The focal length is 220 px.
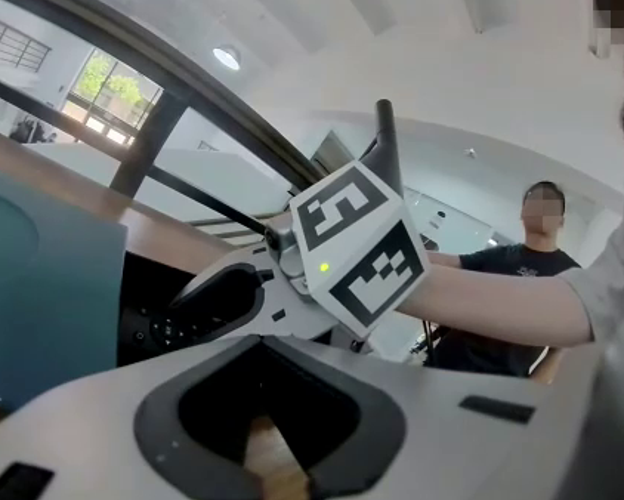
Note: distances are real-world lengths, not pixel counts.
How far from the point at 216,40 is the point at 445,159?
4.912 metres

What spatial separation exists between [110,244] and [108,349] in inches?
3.17

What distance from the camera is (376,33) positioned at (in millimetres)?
2358

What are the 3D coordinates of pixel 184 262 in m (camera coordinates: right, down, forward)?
(-0.183, 0.021, 0.288)

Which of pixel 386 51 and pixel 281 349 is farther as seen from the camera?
pixel 386 51

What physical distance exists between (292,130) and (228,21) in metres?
2.631

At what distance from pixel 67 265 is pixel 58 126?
1.450 feet

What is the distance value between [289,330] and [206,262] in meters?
0.268

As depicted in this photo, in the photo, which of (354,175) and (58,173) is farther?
(58,173)

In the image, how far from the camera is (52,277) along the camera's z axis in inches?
2.38

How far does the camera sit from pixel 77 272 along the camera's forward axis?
0.075 meters

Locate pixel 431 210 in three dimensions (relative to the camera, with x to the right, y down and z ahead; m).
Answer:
(1.878, -0.574, 3.438)

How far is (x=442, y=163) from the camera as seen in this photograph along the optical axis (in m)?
3.073

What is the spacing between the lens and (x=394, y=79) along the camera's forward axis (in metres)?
2.075

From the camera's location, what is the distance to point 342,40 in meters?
2.723

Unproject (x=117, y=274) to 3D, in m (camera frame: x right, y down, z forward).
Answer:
(-0.109, 0.017, 0.097)

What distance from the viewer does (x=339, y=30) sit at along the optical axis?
2547 mm

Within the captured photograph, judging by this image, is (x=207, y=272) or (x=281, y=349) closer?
(x=281, y=349)

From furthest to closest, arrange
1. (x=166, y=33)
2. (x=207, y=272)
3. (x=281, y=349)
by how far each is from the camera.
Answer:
1. (x=166, y=33)
2. (x=207, y=272)
3. (x=281, y=349)

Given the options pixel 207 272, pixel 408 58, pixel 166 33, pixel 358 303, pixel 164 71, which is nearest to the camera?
pixel 358 303

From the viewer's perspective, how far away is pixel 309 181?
0.619m

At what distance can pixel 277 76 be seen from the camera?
3.737 metres

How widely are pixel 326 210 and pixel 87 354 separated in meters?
0.137
